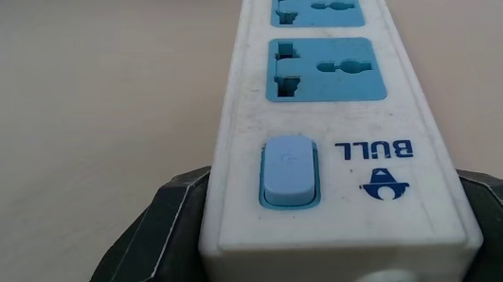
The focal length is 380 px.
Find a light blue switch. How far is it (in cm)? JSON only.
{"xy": [289, 174], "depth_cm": 7.5}
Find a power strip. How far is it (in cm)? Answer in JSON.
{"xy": [337, 210], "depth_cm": 7.3}
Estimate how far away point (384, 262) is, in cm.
7.1
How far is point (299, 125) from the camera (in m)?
0.090
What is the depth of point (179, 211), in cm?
6.9
